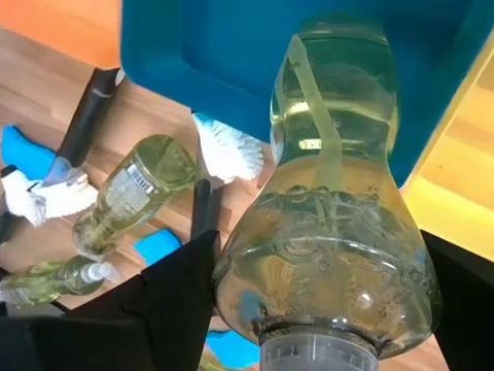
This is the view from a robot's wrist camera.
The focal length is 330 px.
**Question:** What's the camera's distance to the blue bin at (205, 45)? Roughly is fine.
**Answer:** approx. 32cm

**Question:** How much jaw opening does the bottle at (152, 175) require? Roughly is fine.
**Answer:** approx. 6cm

